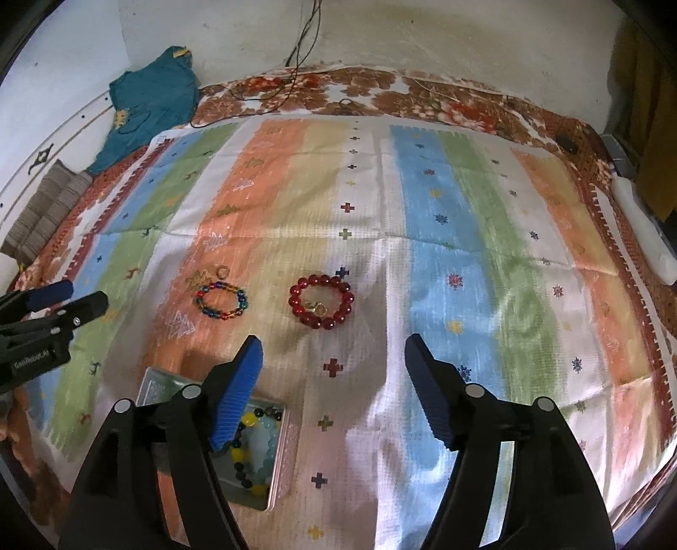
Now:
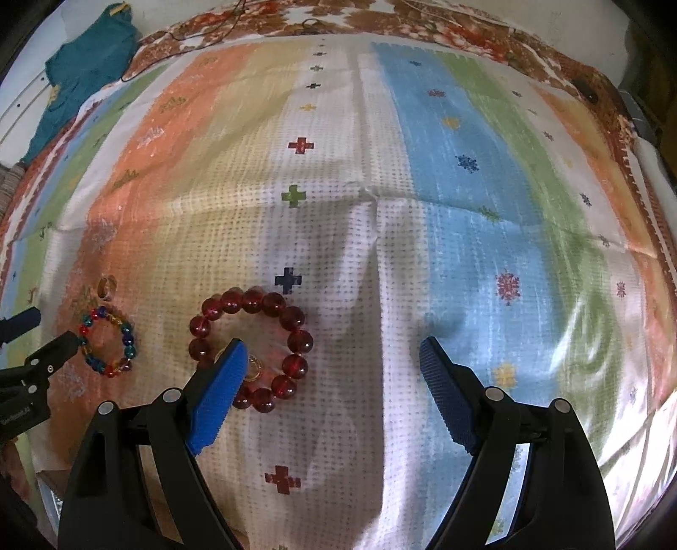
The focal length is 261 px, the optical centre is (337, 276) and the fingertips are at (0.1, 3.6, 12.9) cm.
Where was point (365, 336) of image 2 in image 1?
[379, 297]
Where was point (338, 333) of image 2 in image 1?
[366, 295]
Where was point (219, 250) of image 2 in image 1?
[306, 256]
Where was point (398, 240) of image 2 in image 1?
[396, 256]
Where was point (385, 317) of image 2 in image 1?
[388, 290]
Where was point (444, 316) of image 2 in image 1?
[418, 291]
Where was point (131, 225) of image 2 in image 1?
[240, 238]
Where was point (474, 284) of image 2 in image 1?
[434, 278]
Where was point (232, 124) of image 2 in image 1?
[304, 187]
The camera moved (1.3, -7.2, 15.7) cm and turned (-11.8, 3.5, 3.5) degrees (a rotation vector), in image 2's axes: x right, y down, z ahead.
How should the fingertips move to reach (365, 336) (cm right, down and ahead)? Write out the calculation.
In image 1: (379, 297)
Lens distortion: small
With the camera's turn undone = (379, 297) rotated by (11.8, -3.5, -3.5) degrees = (362, 241)
Disparity in y = 241 - 336 = -95 px
Pixels from centre = 241 - 276 = -35 px
Depth = (focal length · move down - pixels from centre · move ahead) / disparity = (261 · (-7.2) - (-35) · 15.7) / (-95) = (-1879.2 - (-549.5)) / (-95) = -1329.7 / (-95) = 14.0 cm
Right of the camera = (x - centre x) · depth / focal length = (365 - 337) · 14.0 / 261 = 1.5 cm
Down from the camera = (y - centre y) · depth / focal length = (336 - 276) · 14.0 / 261 = 3.2 cm
From the fingertips = (right, down, depth) - fingertips = (1.5, 3.2, 14.0) - (0.1, 3.6, 12.9) = (1.4, -0.4, 1.1) cm
Would closing now pinch that exact spot? maybe
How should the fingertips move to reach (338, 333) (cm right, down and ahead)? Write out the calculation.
In image 1: (366, 295)
Lens distortion: small
With the camera's turn undone = (366, 295) rotated by (11.8, -3.5, -3.5) degrees = (350, 240)
Disparity in y = 240 - 333 = -93 px
Pixels from centre = 240 - 276 = -36 px
Depth = (focal length · move down - pixels from centre · move ahead) / disparity = (261 · (-7.2) - (-36) · 15.7) / (-93) = (-1879.2 - (-565.2)) / (-93) = -1314 / (-93) = 14.1 cm
Right of the camera = (x - centre x) · depth / focal length = (338 - 337) · 14.1 / 261 = 0.1 cm
Down from the camera = (y - centre y) · depth / focal length = (333 - 276) · 14.1 / 261 = 3.1 cm
From the fingertips = (right, down, depth) - fingertips = (0.1, 3.1, 14.1) - (0.1, 3.6, 12.9) = (0.0, -0.5, 1.2) cm
Would closing now pinch that exact spot? maybe
